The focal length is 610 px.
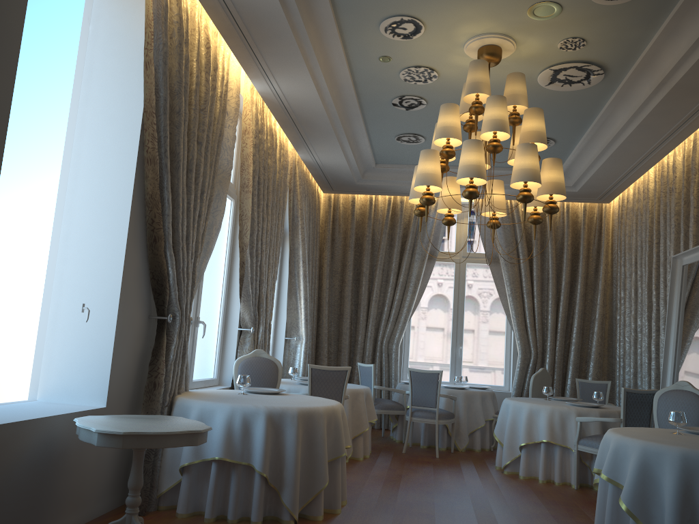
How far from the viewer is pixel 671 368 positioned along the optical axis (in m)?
6.77

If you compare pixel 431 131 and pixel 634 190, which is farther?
pixel 634 190

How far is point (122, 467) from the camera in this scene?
15.0ft

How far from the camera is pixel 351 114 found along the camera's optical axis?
306 inches

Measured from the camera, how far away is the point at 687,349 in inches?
254

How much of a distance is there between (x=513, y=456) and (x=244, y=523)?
3749mm

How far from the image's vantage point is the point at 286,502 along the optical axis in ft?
14.5

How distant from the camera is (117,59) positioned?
185 inches

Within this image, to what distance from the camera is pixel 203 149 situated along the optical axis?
17.6ft

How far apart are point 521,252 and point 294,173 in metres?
4.12

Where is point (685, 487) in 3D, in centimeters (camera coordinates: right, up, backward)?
(207, -139, -374)

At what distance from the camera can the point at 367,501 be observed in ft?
17.2

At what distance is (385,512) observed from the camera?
4949 mm

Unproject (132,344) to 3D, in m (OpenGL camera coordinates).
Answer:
(-1.66, -0.64, -4.64)

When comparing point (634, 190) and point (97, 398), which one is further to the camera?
point (634, 190)

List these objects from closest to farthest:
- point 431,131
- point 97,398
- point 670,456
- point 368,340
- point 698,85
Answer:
point 670,456 < point 97,398 < point 698,85 < point 431,131 < point 368,340

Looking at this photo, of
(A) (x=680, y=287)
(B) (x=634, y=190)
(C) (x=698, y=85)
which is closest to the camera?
(C) (x=698, y=85)

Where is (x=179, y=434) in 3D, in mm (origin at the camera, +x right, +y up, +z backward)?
(-981, -997, -3488)

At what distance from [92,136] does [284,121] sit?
326cm

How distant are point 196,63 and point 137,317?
88.6 inches

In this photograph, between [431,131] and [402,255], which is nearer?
[431,131]

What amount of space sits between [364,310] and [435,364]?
7131mm

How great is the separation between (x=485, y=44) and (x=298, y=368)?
5657mm
